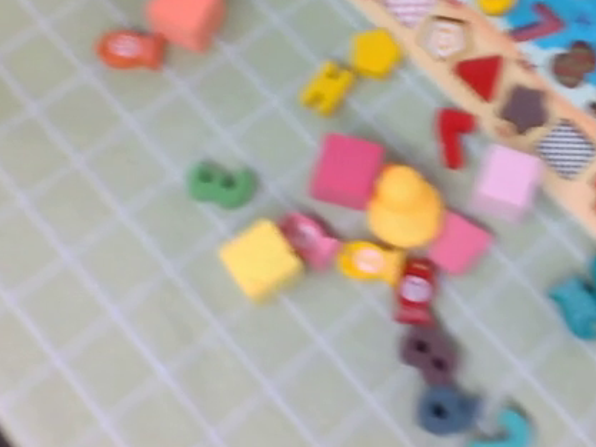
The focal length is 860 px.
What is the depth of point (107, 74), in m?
0.570
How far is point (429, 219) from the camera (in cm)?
53.0
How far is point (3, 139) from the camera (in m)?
0.547
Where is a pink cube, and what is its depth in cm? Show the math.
Pixel: (349, 162)
Endpoints: (338, 203), (356, 137)
Size in pixels = sqrt((356 - 338)^2 + (203 - 137)^2) = 68 px
Actual size ≈ 4.2 cm
Distance = focal length * actual size / size in pixels = 860 * 4.2 / 68 = 53.1 cm
